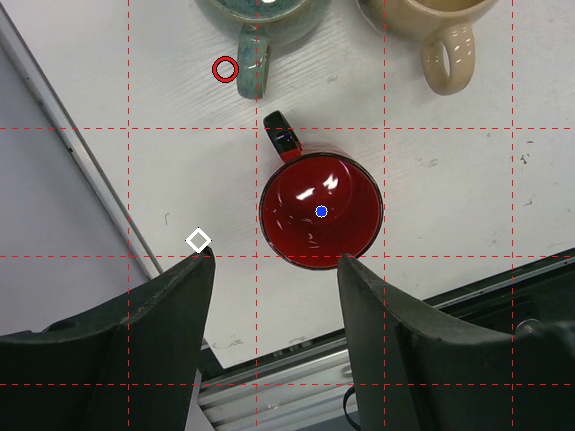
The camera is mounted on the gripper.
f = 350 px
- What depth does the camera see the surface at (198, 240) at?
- 35.4 centimeters
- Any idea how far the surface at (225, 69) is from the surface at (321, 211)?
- 15.2 centimeters
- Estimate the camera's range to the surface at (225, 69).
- 30.1 centimeters
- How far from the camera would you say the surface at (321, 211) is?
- 33.7 centimeters
